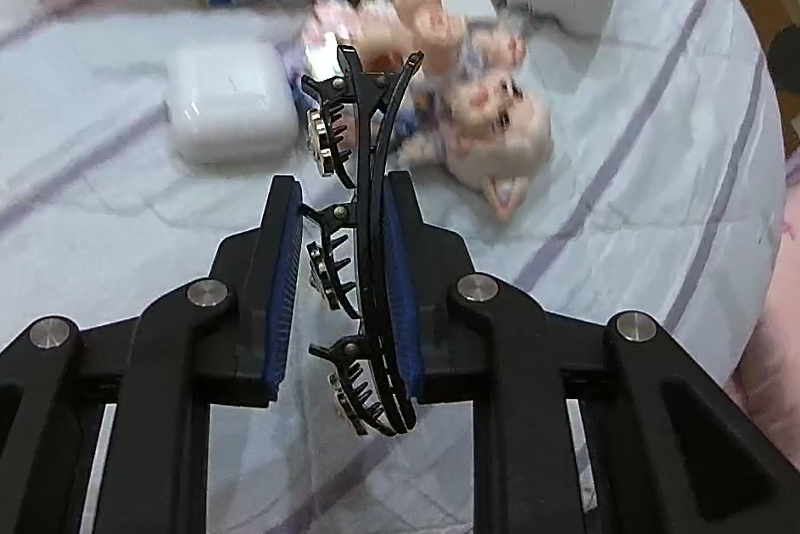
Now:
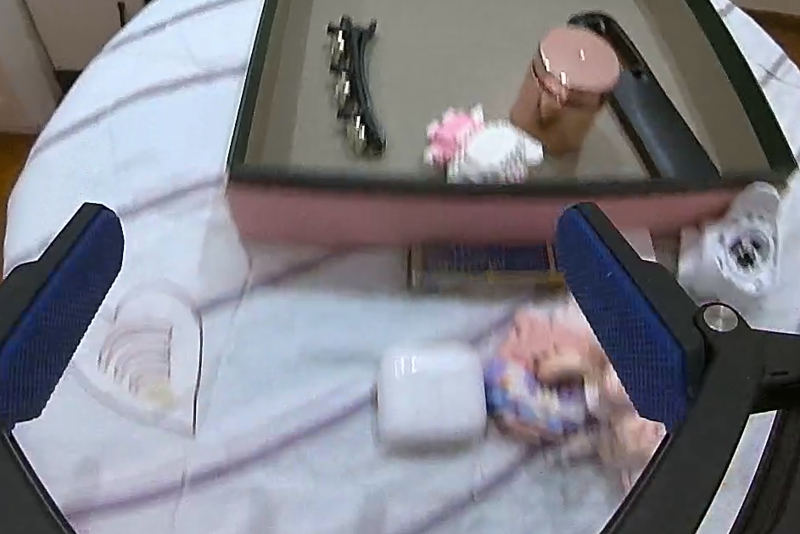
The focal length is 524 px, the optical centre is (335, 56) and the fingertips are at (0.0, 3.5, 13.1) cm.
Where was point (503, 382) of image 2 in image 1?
[305, 70]
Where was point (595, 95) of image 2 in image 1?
out of view
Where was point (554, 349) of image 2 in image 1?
[361, 30]
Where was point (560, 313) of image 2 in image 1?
[367, 4]
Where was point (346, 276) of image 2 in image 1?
out of view
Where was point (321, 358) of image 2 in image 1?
[112, 76]
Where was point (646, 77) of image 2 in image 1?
out of view
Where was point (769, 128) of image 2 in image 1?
out of view
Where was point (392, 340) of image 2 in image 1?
[182, 45]
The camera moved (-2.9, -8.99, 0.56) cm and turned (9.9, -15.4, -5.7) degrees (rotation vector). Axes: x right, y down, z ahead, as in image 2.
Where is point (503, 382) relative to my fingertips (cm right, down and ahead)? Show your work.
In image 1: (305, 70)
Lens distortion: too large to triangulate
Estimated depth ≈ 16.8 cm
Right of the camera ≈ 6.6 cm
Down from the camera ≈ 12.7 cm
Offset = (right, down, depth) − fingertips = (6.6, 12.7, 16.8) − (0.0, 3.5, 13.1) = (6.6, 9.2, 3.7) cm
Between the fingers? no
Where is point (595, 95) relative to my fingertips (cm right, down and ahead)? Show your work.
In image 1: out of view, so can't triangulate
Estimated depth ≈ 23.0 cm
Right of the camera ≈ 12.5 cm
Down from the camera ≈ 1.9 cm
Offset = (right, down, depth) − fingertips = (12.5, 1.9, 23.0) − (0.0, 3.5, 13.1) = (12.5, -1.6, 9.9) cm
Between the fingers? no
